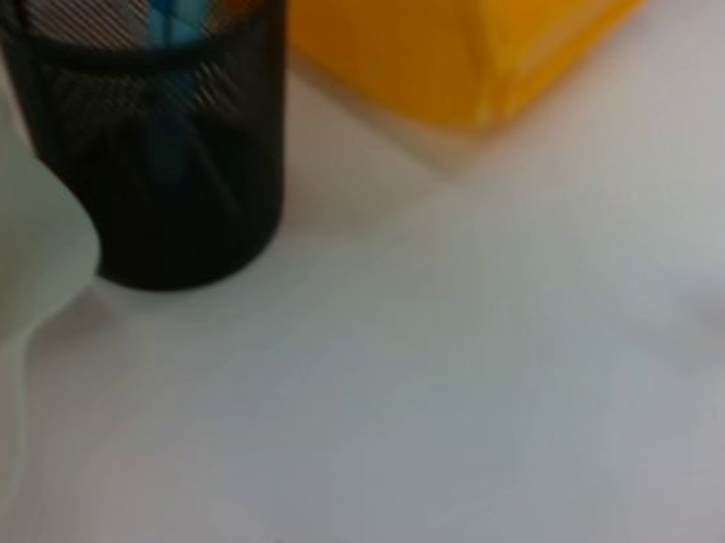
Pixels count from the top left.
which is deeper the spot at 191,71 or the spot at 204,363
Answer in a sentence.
Seen from the camera, of the spot at 191,71 and the spot at 204,363 the further one is the spot at 204,363.
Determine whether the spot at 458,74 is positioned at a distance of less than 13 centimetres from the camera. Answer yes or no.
No
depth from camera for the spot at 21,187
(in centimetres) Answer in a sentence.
The camera sees the spot at 21,187 at a depth of 24.9 centimetres.
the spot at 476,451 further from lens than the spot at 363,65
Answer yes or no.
No
